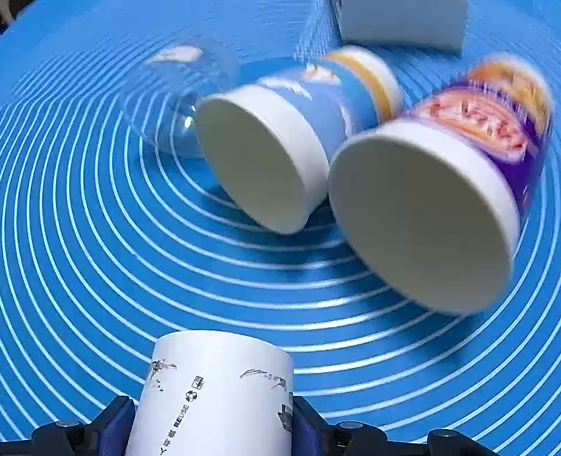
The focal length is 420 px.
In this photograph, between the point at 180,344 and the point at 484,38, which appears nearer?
the point at 180,344

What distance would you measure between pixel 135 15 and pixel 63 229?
0.23 metres

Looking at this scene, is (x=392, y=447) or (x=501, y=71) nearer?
(x=392, y=447)

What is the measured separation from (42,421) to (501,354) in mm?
219

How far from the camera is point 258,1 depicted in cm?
33.2

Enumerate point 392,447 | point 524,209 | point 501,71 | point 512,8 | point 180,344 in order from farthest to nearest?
point 512,8
point 501,71
point 524,209
point 180,344
point 392,447

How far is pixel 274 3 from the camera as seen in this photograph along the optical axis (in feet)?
1.08

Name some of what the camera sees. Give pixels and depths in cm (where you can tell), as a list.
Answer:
- clear cup (178,95)
- paper cup (213,439): 9.6 cm
- blue mat (12,250): 22.0 cm
- blue-banded cup (287,135): 16.2 cm

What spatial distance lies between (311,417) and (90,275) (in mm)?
149

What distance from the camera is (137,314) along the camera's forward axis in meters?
0.19

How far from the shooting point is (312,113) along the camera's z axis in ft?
0.55

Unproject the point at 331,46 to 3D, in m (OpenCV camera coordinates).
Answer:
(0.040, -0.132, 0.289)

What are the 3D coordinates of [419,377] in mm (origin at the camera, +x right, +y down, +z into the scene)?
(62, 61, 170)

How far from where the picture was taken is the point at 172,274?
203mm

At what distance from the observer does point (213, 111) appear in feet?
0.59

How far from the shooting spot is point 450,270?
0.16m

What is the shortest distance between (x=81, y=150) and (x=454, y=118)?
22.0 centimetres

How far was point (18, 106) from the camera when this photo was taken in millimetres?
294
